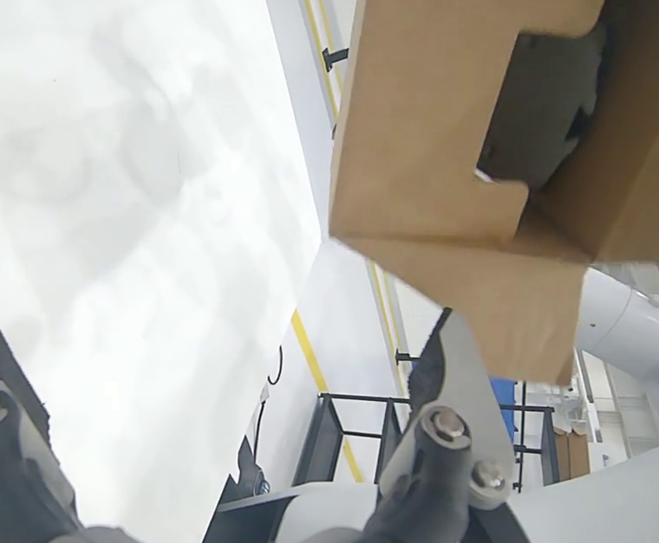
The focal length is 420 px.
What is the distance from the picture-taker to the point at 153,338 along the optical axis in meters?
0.326

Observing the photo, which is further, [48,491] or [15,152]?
[15,152]

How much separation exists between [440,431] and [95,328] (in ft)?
0.839

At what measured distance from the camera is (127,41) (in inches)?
12.34

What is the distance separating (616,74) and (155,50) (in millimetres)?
340

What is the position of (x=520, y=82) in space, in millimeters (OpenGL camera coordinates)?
(63, 63, -157)

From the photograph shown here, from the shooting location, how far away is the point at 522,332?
146 millimetres

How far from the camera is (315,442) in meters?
2.136

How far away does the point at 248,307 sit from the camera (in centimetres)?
49.5

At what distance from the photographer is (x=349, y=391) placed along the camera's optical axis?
2827mm

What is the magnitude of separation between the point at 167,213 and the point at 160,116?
0.086 meters

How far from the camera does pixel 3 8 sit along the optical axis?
0.208 metres

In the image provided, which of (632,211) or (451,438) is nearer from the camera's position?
(451,438)

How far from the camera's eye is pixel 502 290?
5.66 inches

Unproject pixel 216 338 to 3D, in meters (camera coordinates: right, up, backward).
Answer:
(-0.117, -0.070, -0.422)

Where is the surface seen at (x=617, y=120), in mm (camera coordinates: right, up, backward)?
(84, 44, -142)

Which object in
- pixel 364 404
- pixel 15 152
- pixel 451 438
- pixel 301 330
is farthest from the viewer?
pixel 364 404

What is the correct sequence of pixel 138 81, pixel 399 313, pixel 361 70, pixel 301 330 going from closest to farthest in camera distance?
1. pixel 361 70
2. pixel 138 81
3. pixel 301 330
4. pixel 399 313

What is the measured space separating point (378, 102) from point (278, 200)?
0.486 meters

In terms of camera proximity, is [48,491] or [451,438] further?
[451,438]

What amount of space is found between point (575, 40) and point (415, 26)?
0.210ft

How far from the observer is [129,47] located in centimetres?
31.5

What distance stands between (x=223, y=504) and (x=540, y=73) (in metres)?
0.894
